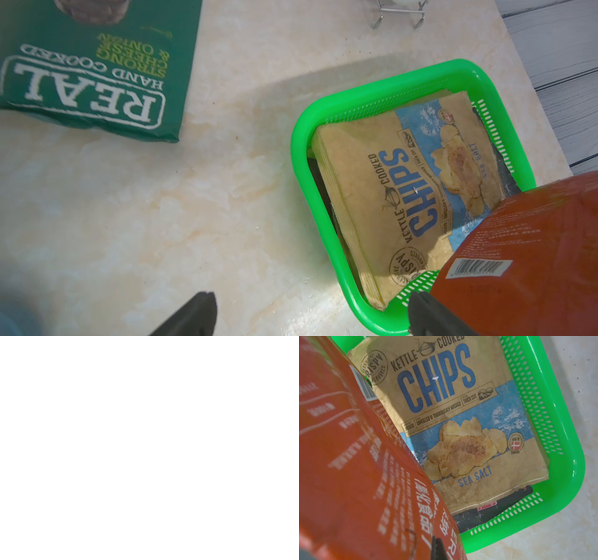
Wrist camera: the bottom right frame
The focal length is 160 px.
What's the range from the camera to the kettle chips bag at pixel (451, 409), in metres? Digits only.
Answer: 0.238
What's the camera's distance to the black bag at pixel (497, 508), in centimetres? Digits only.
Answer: 28.2
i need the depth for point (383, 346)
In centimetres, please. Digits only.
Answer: 21.5
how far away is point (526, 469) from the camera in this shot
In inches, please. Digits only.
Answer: 10.5
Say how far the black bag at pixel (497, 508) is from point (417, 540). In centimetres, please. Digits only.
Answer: 23.8
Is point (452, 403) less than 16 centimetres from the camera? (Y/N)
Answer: N
